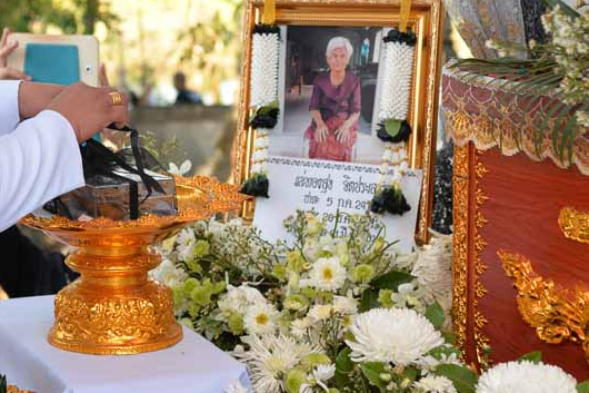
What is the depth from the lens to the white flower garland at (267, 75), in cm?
252.1
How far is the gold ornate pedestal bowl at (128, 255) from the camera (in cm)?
180.2
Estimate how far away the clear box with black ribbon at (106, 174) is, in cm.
179.1
